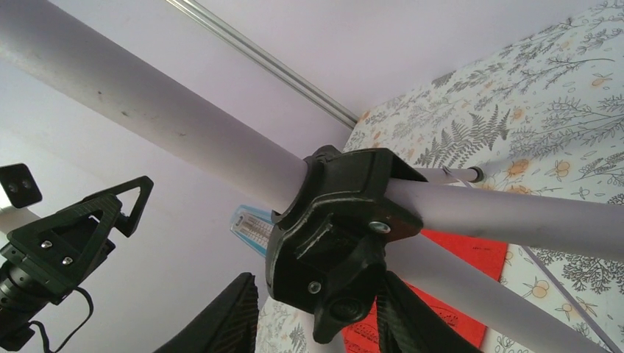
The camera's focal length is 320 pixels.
<question>Suppose the picture is rotated 270 degrees clockwise. Is the red page then in the top or bottom half?</question>
<answer>top</answer>
<question>Which way should the red page slide to reach the nearer side edge of the photo, right or left?</question>
<answer>right</answer>
